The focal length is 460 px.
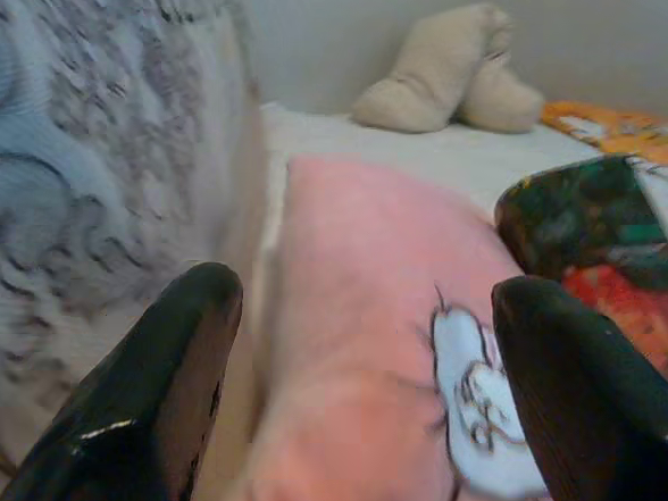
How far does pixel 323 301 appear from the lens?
0.239 meters

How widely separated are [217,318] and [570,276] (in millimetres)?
256

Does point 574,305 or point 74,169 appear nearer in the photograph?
point 574,305

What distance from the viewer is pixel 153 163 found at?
0.683 ft

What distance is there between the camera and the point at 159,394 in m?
0.061

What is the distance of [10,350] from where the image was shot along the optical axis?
98 millimetres

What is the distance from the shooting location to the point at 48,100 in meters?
0.122

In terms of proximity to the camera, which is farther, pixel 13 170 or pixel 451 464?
pixel 451 464

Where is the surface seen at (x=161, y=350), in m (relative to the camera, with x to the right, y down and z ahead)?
(-0.025, 0.015, 0.067)

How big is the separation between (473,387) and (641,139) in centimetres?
123.3

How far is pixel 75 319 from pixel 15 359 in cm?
2.2

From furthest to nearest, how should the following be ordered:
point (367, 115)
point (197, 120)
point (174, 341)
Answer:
point (367, 115), point (197, 120), point (174, 341)

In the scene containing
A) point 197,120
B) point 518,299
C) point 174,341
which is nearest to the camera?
point 174,341

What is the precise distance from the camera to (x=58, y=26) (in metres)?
0.137

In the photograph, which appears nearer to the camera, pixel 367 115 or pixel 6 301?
pixel 6 301

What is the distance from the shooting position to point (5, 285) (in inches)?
3.82

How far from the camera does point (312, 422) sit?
17.3 cm

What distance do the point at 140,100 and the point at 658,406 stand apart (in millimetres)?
211

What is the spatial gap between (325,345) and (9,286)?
136mm

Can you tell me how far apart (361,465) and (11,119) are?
0.145m

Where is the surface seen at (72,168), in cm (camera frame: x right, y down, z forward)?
(-7.3, -2.3, 12.7)

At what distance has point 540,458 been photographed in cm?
8.4

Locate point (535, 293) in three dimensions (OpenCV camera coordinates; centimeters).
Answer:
(3.8, 0.8, 8.9)
